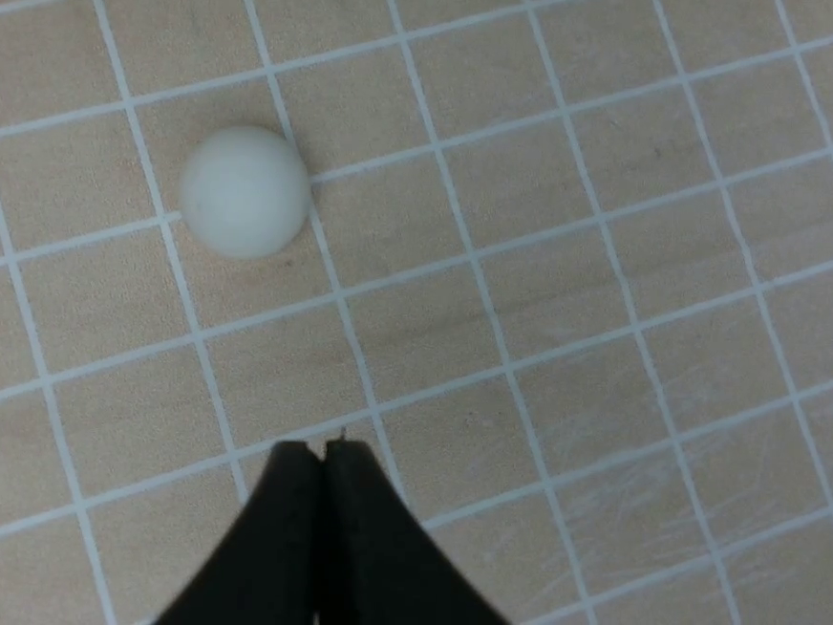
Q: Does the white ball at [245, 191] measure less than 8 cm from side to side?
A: Yep.
